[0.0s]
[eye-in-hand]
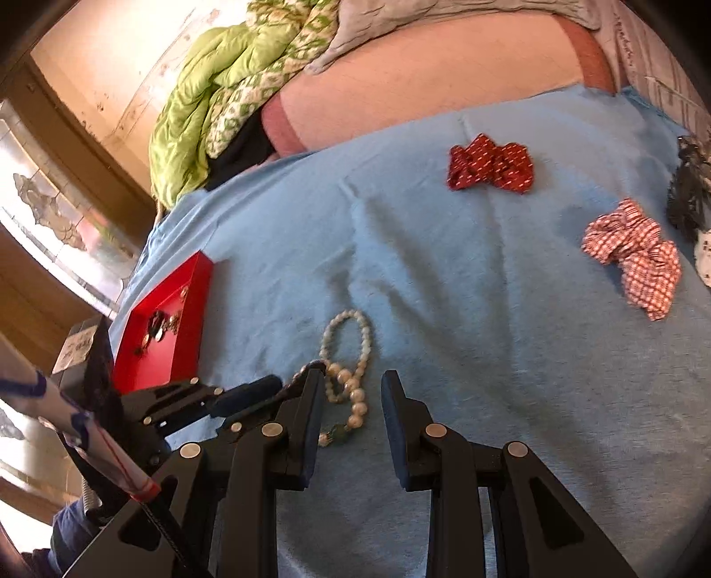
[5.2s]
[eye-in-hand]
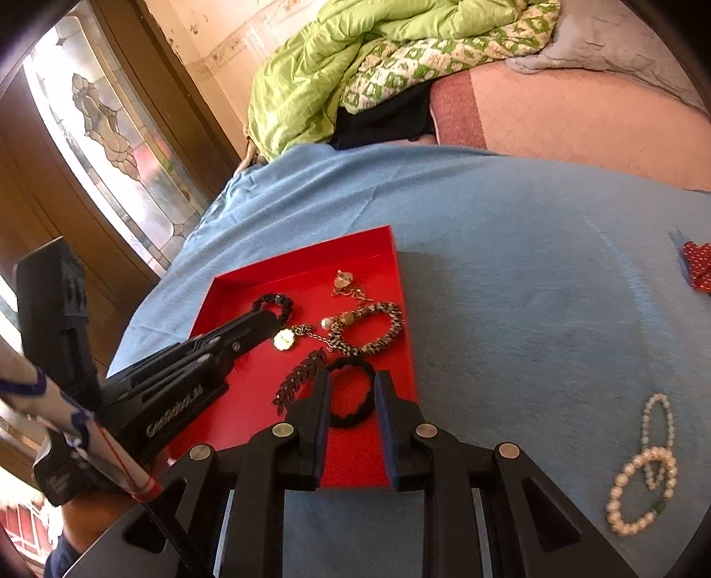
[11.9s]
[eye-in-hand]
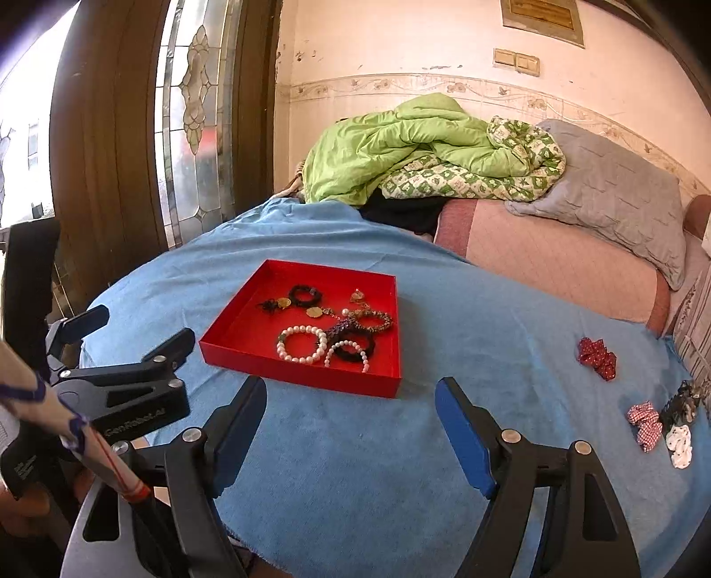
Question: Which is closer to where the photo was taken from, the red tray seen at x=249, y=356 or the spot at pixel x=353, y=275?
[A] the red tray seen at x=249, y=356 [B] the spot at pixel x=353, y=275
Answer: A

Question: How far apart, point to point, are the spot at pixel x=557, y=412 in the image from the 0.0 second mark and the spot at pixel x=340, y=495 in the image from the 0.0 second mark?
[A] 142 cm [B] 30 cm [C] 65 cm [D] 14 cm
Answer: D

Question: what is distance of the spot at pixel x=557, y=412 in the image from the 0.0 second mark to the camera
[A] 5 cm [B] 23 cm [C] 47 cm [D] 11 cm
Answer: D

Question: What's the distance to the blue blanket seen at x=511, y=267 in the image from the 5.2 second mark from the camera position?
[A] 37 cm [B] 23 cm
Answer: B

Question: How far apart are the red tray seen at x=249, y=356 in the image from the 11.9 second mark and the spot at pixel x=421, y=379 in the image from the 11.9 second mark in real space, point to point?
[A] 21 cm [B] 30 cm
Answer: A

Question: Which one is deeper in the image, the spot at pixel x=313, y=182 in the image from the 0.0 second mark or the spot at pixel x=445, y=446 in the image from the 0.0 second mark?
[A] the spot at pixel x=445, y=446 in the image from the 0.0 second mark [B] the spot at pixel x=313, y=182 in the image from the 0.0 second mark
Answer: B

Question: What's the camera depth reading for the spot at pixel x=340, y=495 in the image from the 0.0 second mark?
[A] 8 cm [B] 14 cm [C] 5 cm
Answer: B

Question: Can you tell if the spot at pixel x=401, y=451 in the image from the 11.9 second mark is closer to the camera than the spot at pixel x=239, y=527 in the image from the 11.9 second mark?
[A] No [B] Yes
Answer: A

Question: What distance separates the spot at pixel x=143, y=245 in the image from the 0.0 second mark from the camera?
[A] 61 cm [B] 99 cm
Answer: B

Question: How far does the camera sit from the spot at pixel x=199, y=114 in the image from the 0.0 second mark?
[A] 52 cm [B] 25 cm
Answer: A

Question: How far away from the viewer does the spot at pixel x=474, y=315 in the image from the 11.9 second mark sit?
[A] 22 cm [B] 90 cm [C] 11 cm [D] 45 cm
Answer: D

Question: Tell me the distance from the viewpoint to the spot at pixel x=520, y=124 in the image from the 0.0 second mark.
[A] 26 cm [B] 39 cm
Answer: A

